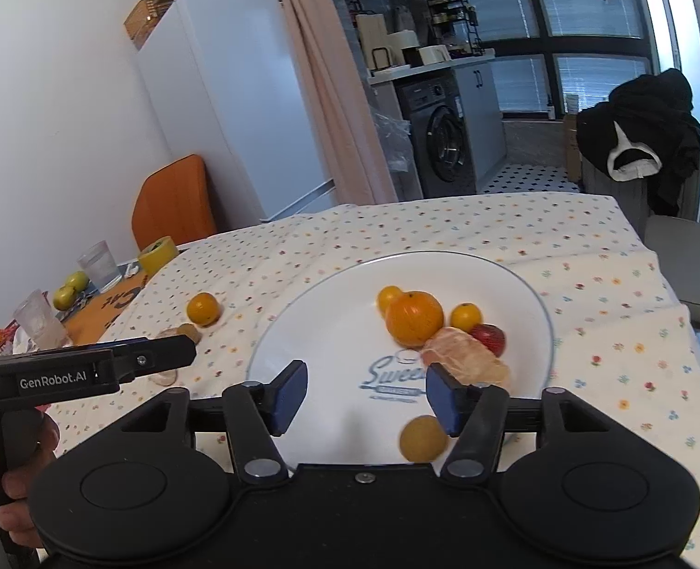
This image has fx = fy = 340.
1. What's the distance from my viewpoint to pixel (213, 42)?
a. 0.49 meters
b. 0.80 meters
c. 2.13 meters
d. 1.30 meters
b
2. From the camera's point of view, how much farther is pixel (618, 175) than pixel (617, 296)?
a. 0.16 meters
b. 0.24 meters
c. 0.35 meters
d. 0.52 meters
d
3. Range to pixel (114, 199)?
a. 0.58 meters
b. 0.81 meters
c. 1.13 meters
d. 1.58 meters
c
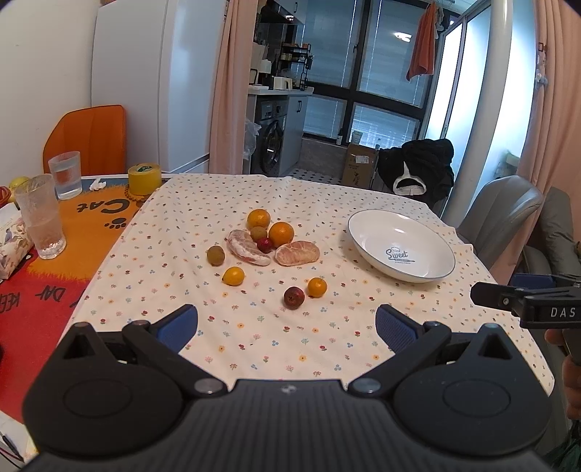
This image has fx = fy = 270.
4. What's the distance from my viewpoint to pixel (416, 351)?
a. 0.07 meters
b. 0.02 meters
c. 0.03 meters
d. 0.16 meters
a
5. Range to pixel (465, 134)?
a. 1.22 meters
b. 0.81 meters
c. 1.84 meters
a
